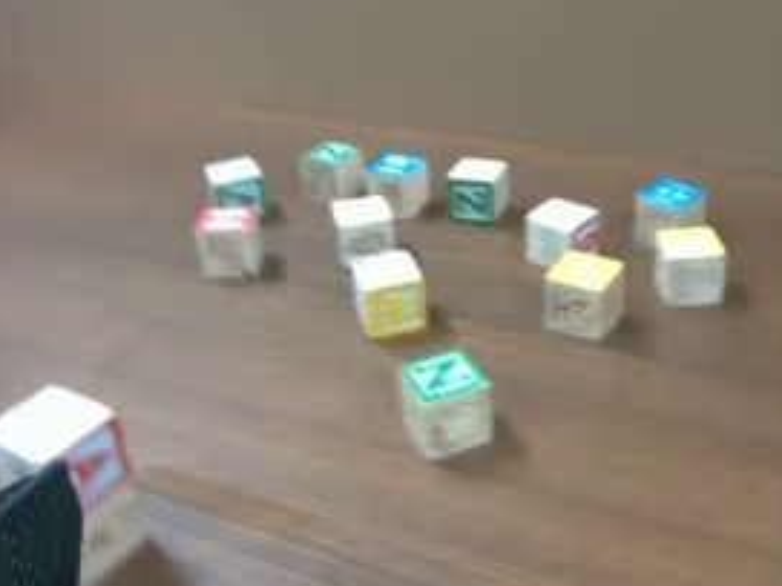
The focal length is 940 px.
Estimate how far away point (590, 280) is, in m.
0.45
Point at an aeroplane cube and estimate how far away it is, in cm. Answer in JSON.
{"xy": [58, 426], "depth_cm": 31.2}
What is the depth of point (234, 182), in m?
0.57
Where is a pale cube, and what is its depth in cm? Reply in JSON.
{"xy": [582, 308], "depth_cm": 45.5}
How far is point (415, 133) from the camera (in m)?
0.72
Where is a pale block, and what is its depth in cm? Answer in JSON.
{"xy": [389, 282], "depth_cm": 45.3}
